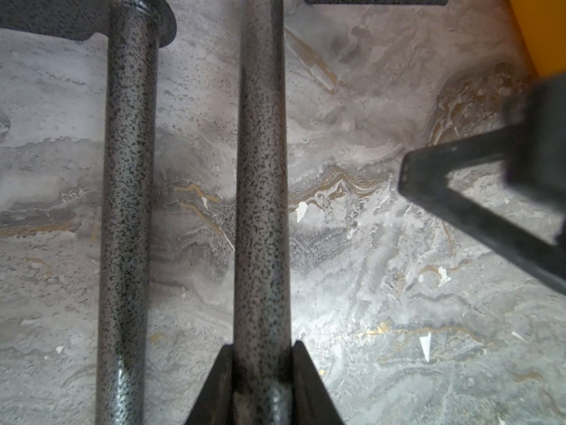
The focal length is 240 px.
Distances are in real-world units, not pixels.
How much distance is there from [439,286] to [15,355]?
0.876 ft

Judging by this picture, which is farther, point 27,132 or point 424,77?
point 424,77

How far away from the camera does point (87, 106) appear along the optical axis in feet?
0.41

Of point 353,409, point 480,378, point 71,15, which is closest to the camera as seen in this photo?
point 71,15

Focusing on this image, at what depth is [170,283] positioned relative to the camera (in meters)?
0.14

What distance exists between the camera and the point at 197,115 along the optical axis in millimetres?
141

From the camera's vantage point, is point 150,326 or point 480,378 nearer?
point 150,326

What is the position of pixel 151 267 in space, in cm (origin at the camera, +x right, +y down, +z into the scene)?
(-7.7, 3.0, 13.3)

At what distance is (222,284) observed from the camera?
5.65 inches

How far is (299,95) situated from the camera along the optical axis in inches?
6.23

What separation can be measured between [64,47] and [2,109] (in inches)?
1.78

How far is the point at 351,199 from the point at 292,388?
4.67 inches

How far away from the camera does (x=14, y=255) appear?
116 millimetres

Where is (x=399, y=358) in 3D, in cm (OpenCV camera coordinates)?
(8.1, 9.6, 17.4)

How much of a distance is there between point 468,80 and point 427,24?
0.05 metres

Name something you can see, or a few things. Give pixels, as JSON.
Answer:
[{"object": "small hoe", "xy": [261, 183]}]

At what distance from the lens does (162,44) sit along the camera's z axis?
13.0 cm

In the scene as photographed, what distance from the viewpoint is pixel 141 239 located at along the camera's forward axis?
11.2 centimetres
